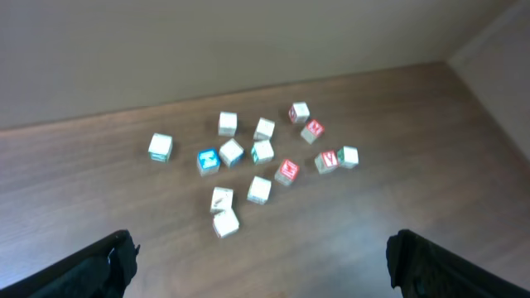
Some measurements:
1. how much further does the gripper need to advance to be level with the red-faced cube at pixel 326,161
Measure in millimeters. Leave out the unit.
374
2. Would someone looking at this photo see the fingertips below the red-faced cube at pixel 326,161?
yes
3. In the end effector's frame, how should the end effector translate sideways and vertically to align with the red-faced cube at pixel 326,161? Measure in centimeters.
right: 11.5, then down: 17.1
